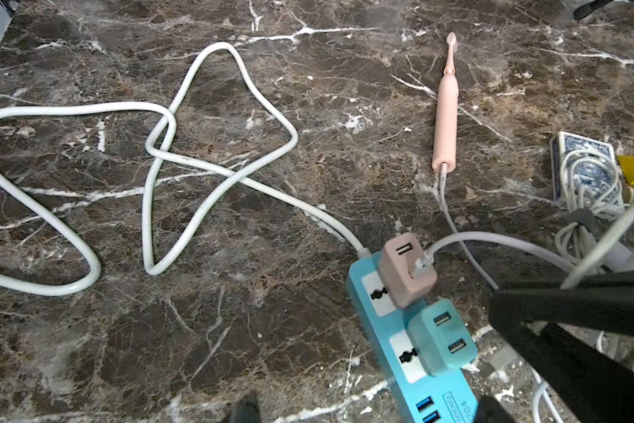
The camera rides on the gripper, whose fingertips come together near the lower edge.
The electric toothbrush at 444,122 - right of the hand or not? Yes.
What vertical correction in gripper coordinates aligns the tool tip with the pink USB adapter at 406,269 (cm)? 5 cm down.
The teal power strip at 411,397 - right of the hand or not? Yes.
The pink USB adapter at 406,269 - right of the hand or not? Yes.
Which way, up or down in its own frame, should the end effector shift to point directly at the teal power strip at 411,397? Down.
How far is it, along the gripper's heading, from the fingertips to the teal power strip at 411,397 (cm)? 10 cm.
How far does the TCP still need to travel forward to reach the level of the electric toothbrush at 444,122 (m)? 0.33 m.
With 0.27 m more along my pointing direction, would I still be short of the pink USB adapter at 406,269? No.
